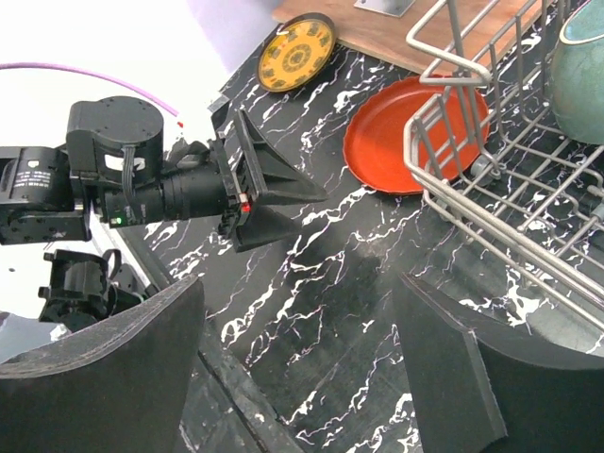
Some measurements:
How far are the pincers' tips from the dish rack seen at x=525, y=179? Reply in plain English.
About 32.8 centimetres.

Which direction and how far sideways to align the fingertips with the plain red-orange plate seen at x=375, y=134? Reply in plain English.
Estimate: 9.9 centimetres to the right.

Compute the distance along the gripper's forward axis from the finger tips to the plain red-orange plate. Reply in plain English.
Still 35.7 centimetres.

